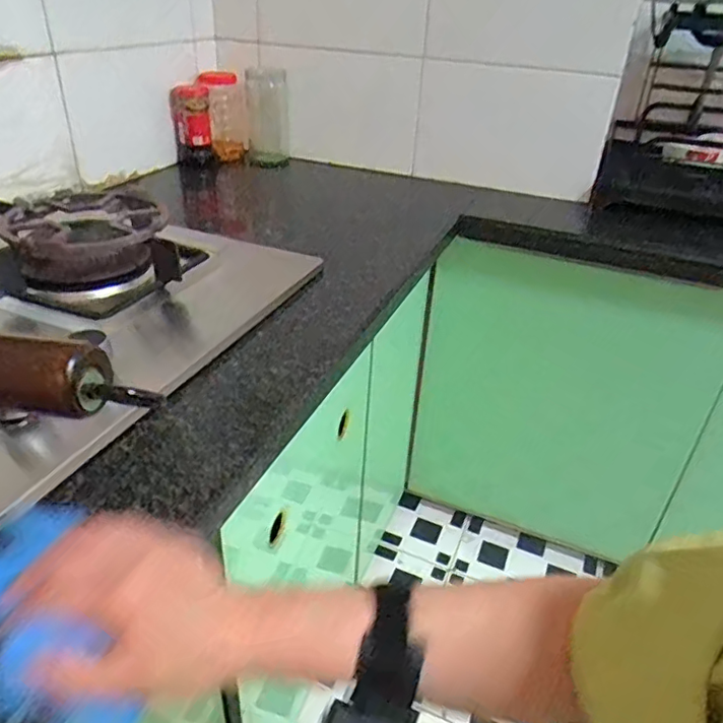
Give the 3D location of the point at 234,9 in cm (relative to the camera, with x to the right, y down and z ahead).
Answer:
(-25.0, -68.9, 116.2)

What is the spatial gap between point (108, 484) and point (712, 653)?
0.378 metres

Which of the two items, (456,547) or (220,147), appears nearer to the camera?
(220,147)

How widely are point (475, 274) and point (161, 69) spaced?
69.2 centimetres

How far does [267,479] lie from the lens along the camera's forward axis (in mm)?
1442

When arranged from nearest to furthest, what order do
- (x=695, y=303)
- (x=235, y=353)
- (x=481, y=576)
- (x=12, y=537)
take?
(x=12, y=537), (x=235, y=353), (x=695, y=303), (x=481, y=576)

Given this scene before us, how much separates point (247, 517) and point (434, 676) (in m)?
1.124

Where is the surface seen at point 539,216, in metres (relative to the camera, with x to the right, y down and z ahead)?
(0.359, -0.291, 1.194)

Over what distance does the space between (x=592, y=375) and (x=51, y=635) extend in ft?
4.394

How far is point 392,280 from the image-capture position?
4.368 feet

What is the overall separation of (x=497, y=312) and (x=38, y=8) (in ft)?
3.142

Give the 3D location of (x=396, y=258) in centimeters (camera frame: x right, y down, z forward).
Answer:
(7.8, -23.0, 132.5)

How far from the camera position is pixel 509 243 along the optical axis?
1028 millimetres

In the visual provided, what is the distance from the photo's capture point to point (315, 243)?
4.369 feet

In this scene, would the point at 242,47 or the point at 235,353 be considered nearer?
the point at 235,353

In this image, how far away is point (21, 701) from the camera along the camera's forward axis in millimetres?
293

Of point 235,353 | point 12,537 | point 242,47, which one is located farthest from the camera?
point 242,47

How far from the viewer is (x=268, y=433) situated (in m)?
0.497

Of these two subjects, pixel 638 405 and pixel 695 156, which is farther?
pixel 638 405

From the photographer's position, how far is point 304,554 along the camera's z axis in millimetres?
1336

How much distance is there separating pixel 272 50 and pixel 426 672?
119.5 centimetres

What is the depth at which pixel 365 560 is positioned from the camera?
1.350 metres

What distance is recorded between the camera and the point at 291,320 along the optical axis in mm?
632
